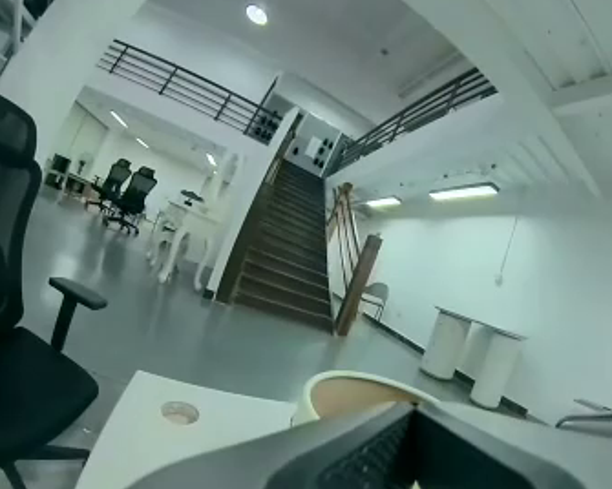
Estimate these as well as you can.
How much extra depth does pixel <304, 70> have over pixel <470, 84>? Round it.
3.3 metres
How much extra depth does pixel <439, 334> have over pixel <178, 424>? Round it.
2.1 metres
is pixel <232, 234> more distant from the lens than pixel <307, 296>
no
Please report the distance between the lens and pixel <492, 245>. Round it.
2.7 metres
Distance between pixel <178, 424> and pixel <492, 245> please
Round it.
3.3 metres
